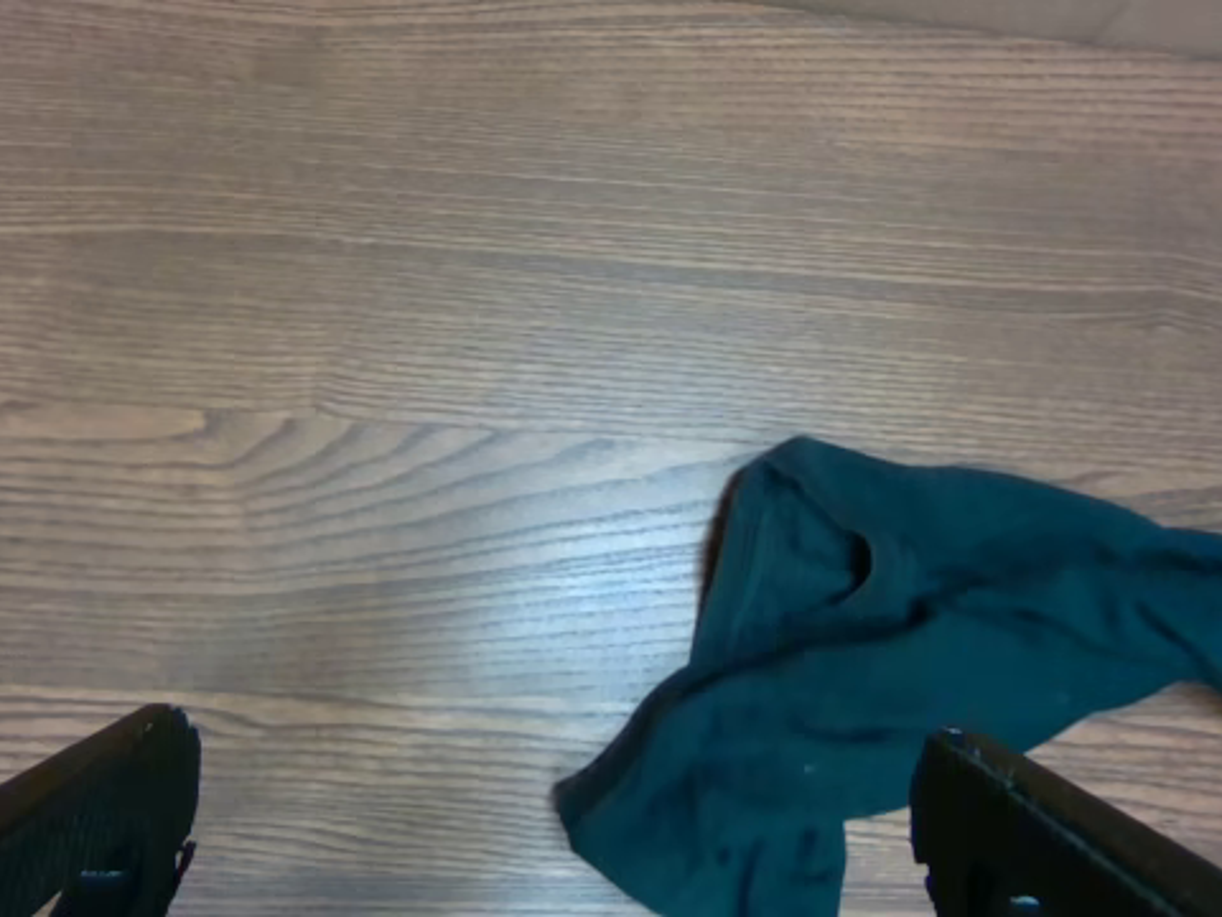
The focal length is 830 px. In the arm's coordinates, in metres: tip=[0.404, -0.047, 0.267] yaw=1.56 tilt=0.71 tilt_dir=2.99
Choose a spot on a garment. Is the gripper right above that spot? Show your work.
Garment: pixel (943, 597)
Spot straight below the gripper: (482, 690)
Error right in the picture ≈ 0.210 m
Error up in the picture ≈ 0.044 m
Picture right, in the arm's axes = (cos(yaw), sin(yaw)) = (cos(1.56), sin(1.56)) = (0.011, 1.000)
Picture up, in the arm's axes = (-sin(yaw), cos(yaw)) = (-1.000, 0.011)
Move = error right × picture right + error up × picture up = 0.210 × (0.011, 1.000) + 0.044 × (-1.000, 0.011) = (-0.042, 0.210) m
New position = tip + move = (0.404, -0.047) + (-0.042, 0.210) = (0.362, 0.163) m
Distance to move = √((-0.042)² + 0.210²) = 0.214 m
Lined up (within 0.02 m)? 0.214 ≥ 0.02, so no
